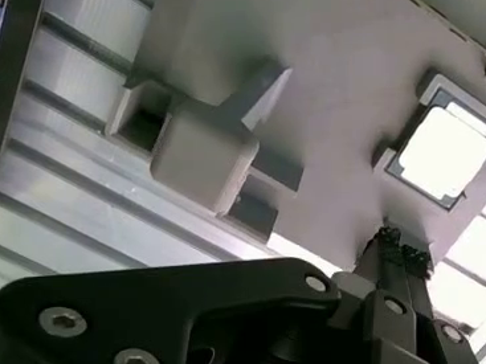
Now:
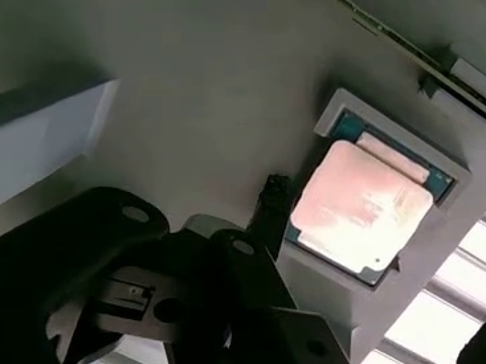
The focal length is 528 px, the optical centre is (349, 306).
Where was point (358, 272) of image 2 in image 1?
[440, 198]
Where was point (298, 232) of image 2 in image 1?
[402, 169]
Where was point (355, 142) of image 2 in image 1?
[445, 108]
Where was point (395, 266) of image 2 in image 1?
[464, 194]
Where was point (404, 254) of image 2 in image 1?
[470, 186]
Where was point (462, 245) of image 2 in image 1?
out of view
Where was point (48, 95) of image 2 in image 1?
[270, 75]
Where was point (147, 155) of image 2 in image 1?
[303, 118]
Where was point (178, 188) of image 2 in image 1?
[321, 140]
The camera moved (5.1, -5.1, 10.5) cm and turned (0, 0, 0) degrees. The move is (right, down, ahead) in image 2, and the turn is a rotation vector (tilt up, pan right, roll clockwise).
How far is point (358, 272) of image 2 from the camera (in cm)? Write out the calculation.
Same point in image 1: (440, 198)
Lens distortion: small
Corrected for the turn = (440, 198) rotated by (0, 0, 0) degrees = (440, 198)
Shift in x = 440 − 358 = 82 px
Pixels from centre = 440 − 349 = 91 px
Depth = (focal length × move right − pixels from centre × move ahead) / shift = (528 × 5.1 − 91 × 10.5) / 82 = (2692.8 − 955.5) / 82 = 1737.3 / 82 = 21.2 cm
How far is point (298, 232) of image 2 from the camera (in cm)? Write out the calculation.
Same point in image 1: (402, 169)
Lens distortion: small
Corrected for the turn = (402, 169) rotated by (0, 0, 0) degrees = (402, 169)
Shift in x = 402 − 298 = 104 px
Pixels from centre = 402 − 349 = 53 px
Depth = (focal length × move right − pixels from centre × move ahead) / shift = (528 × 5.1 − 53 × 10.5) / 104 = (2692.8 − 556.5) / 104 = 2136.3 / 104 = 20.5 cm
